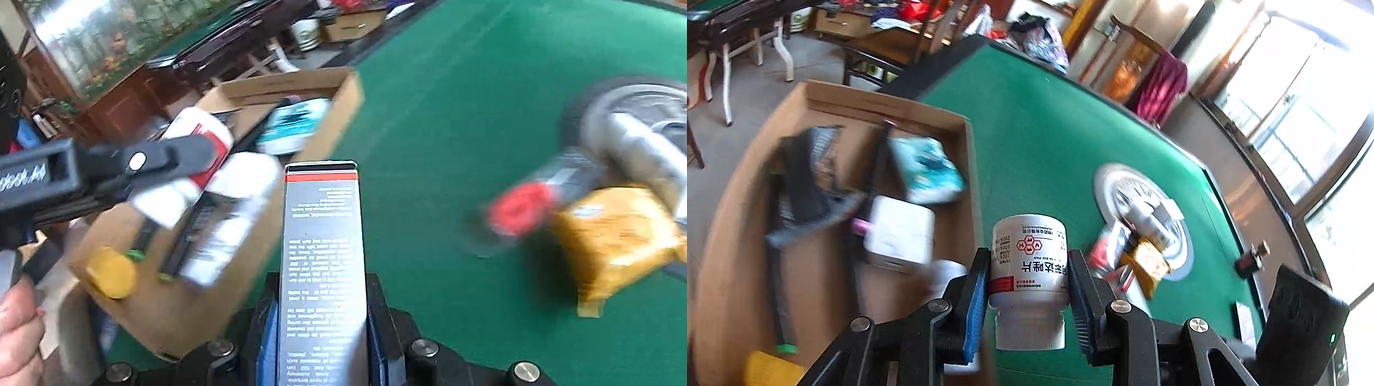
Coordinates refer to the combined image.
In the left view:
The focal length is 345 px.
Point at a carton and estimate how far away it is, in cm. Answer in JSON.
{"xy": [323, 289], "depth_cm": 10.2}
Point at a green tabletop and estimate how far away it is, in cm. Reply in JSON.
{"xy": [465, 96], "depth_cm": 30.0}
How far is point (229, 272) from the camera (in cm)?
21.9
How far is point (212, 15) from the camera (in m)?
2.835
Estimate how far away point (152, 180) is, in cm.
11.2
